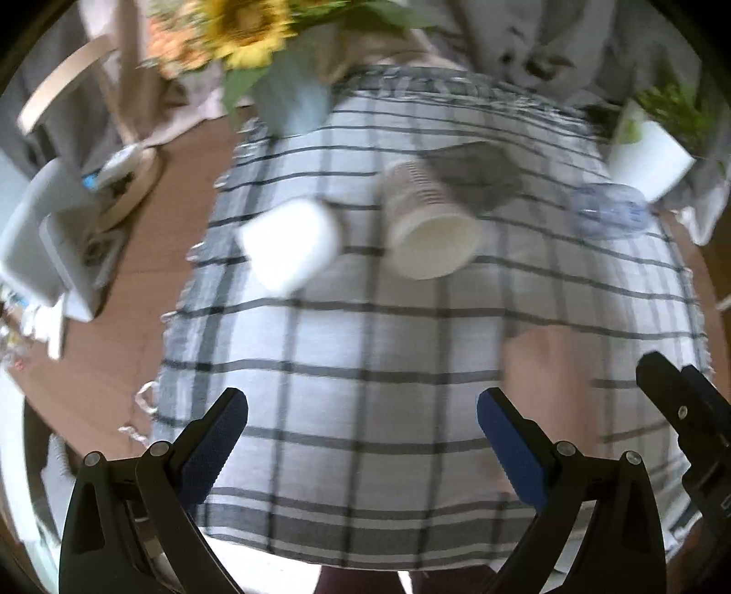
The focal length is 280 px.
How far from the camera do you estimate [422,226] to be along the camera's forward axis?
0.582 ft

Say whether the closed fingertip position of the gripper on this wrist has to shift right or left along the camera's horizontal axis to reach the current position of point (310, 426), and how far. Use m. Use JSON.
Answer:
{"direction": "left", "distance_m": 0.038}

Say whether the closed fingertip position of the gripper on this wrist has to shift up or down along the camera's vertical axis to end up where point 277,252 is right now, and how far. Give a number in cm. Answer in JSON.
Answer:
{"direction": "up", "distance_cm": 7.6}

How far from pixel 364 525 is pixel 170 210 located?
16.33 inches

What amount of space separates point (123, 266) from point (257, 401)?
27.8 centimetres

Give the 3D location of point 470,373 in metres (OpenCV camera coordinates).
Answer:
(0.083, 0.049, 0.200)

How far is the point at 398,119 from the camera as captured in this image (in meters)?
0.327

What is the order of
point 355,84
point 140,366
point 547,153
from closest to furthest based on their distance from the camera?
point 140,366
point 547,153
point 355,84

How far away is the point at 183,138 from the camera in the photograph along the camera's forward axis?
37.8 cm

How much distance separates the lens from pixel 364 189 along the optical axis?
0.898 feet

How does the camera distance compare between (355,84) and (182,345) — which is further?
(355,84)

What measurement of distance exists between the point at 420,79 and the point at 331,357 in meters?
0.440

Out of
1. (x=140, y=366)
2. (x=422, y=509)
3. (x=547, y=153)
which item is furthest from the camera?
(x=547, y=153)

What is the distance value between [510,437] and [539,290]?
0.637ft

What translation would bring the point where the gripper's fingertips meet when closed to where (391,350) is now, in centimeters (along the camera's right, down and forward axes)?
(2.3, -0.4, 8.1)

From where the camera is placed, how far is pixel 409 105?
34.4 centimetres

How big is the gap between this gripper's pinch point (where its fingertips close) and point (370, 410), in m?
0.075

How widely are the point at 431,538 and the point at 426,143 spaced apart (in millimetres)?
407

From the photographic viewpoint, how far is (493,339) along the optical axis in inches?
8.23

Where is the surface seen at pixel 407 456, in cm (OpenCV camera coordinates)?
(3.3, 10.5, 18.1)

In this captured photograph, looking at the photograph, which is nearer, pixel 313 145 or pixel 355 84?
pixel 313 145

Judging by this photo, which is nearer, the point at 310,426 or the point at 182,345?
the point at 310,426

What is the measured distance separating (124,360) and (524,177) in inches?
20.22

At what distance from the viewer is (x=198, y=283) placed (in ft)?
0.796

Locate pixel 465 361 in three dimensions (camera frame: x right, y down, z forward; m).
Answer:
(0.080, 0.040, 0.204)

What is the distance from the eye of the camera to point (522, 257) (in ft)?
0.772

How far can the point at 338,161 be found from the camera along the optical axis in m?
0.294
